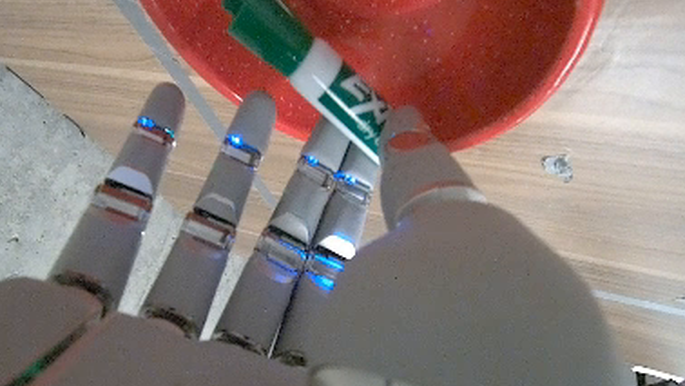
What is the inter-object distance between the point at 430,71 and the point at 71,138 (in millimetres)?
449

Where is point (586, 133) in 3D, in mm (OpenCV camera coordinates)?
(133, -28, 243)

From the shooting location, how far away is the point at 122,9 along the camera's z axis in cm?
26.3

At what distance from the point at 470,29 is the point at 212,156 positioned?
0.305 meters

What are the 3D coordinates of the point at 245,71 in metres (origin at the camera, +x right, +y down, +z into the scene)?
(-0.049, -0.055, 0.204)

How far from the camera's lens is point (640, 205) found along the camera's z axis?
11.18 inches

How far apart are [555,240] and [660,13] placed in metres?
0.214

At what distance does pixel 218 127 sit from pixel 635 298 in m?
0.425

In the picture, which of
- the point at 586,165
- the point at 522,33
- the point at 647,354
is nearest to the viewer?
the point at 522,33

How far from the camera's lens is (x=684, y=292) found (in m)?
0.371

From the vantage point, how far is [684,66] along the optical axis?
0.194m

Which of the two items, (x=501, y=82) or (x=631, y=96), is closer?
(x=501, y=82)

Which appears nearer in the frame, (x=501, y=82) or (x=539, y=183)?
(x=501, y=82)

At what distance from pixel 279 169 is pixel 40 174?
280mm

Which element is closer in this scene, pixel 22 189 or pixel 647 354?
pixel 22 189

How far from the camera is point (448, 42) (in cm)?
19.2

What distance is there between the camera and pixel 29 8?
28.8 cm

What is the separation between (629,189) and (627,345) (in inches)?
15.03

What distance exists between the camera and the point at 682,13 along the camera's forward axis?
176mm

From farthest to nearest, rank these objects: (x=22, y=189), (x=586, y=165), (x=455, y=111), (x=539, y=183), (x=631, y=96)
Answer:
(x=22, y=189), (x=539, y=183), (x=586, y=165), (x=631, y=96), (x=455, y=111)

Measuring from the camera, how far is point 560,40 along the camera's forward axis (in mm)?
137

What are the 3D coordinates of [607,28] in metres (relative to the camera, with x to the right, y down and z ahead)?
(0.109, -0.061, 0.189)

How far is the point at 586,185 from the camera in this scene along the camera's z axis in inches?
11.10
